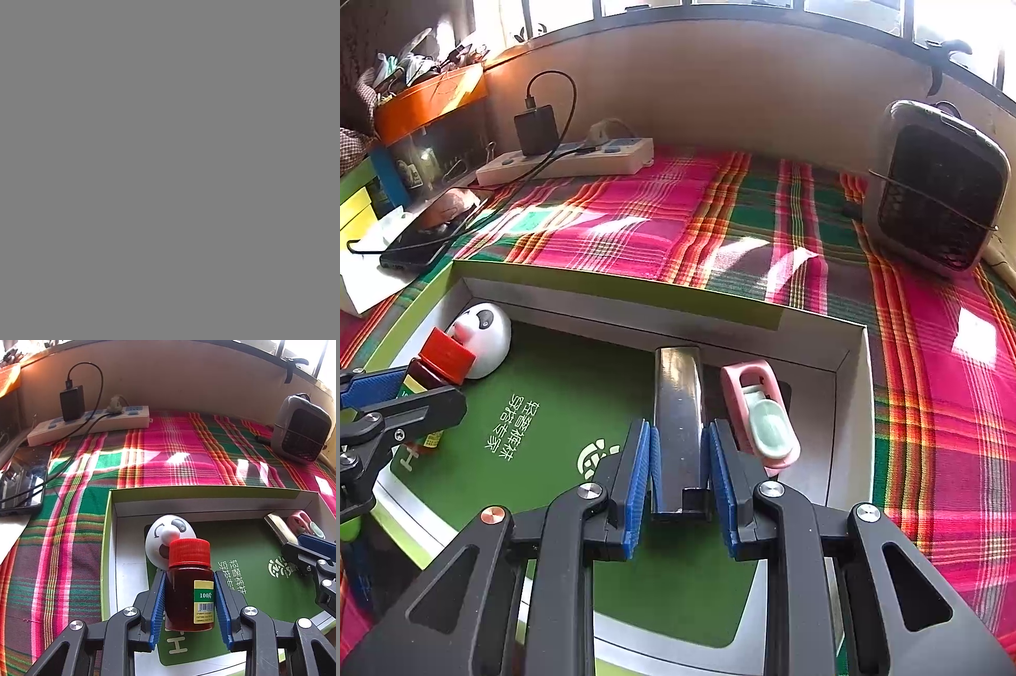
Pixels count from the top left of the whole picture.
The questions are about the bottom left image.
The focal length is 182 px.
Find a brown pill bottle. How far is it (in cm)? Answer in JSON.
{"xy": [188, 588], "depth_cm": 9.8}
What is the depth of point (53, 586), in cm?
11.5
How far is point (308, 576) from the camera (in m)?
0.155
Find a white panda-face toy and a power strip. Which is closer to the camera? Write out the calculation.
White panda-face toy: pixel (159, 538), depth ≈ 13.1 cm
Power strip: pixel (91, 422), depth ≈ 25.1 cm
Comparison: 13.1 < 25.1
Closer to the camera: white panda-face toy
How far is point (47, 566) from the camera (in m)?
0.124
